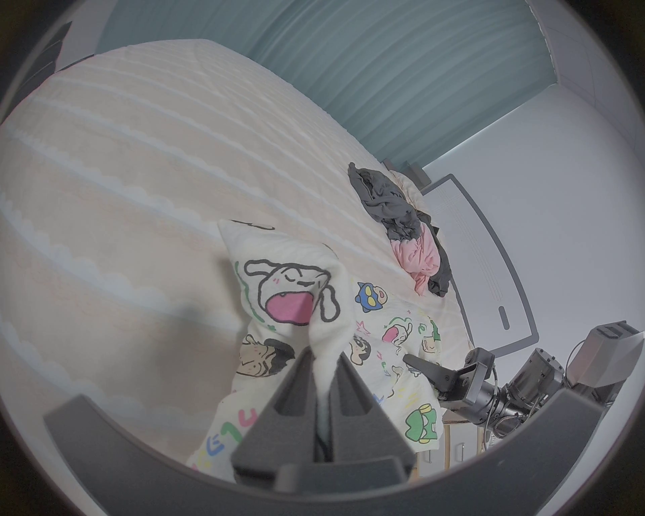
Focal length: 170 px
Which one's nearer, the point at (x=247, y=207) or the point at (x=231, y=372)? Answer: The point at (x=231, y=372) is closer.
Estimate how far from the lens the point at (x=456, y=302) is. Answer: Maybe 932 mm.
Find the distance between the point at (x=417, y=248) and the camera. Answer: 429 mm, roughly.
